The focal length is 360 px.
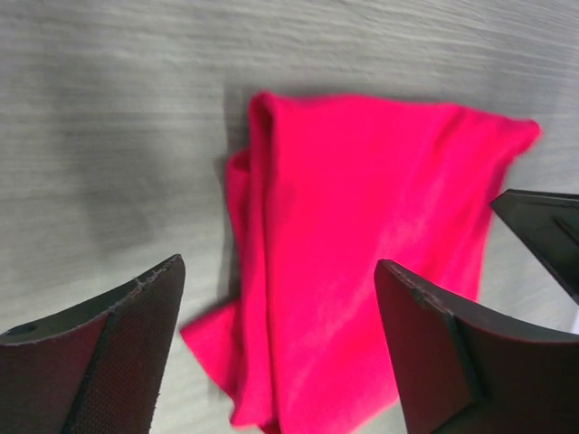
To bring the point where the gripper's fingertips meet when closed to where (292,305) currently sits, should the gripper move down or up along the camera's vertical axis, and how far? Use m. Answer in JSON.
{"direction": "down", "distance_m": 0.028}

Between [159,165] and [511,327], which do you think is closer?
[511,327]

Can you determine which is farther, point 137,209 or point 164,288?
point 137,209

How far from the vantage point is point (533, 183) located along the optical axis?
351 mm

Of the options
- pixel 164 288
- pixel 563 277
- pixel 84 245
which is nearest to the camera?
pixel 164 288

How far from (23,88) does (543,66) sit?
0.363m

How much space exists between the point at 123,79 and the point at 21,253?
0.078m

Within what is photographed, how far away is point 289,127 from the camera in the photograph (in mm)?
157

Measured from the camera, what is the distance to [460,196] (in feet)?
0.840

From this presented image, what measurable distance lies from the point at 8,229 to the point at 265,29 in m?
0.133

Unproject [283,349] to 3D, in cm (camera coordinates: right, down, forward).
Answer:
(-0.4, 7.2, 19.5)

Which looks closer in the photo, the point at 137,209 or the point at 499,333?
the point at 499,333

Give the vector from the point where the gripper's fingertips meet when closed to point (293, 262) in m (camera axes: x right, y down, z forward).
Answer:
(0.005, 0.005, 0.036)

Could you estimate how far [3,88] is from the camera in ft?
0.387

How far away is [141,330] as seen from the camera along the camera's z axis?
103 mm

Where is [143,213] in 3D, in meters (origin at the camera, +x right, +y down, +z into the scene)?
(-0.064, -0.002, 0.155)

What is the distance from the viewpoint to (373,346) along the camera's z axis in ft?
0.791

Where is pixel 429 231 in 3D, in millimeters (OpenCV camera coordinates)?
(96, 9, 244)

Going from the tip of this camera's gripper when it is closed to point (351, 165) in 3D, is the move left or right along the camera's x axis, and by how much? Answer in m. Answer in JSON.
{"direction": "right", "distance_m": 0.035}

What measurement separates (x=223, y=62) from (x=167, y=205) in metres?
0.068

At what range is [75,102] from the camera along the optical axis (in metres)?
0.130

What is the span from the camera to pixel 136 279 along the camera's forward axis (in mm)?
112

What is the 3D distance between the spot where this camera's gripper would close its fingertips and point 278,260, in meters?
0.029

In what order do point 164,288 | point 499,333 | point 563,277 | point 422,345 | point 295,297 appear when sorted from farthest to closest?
point 563,277, point 295,297, point 164,288, point 422,345, point 499,333

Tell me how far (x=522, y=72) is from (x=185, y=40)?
0.272 m

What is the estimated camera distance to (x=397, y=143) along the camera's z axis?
20.0 cm

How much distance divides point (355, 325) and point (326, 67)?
0.153m
